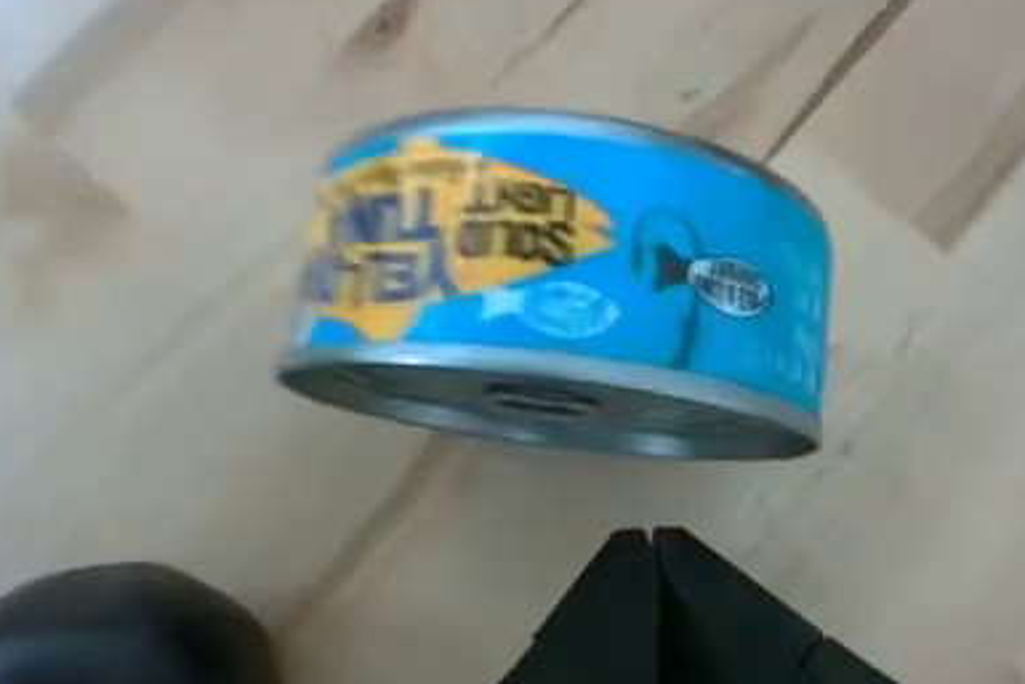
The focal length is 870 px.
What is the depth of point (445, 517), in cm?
18.0
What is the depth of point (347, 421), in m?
0.181
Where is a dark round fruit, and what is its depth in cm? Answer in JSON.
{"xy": [115, 656], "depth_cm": 13.2}
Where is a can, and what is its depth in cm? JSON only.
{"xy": [571, 270], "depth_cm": 10.0}
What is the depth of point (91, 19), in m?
0.186
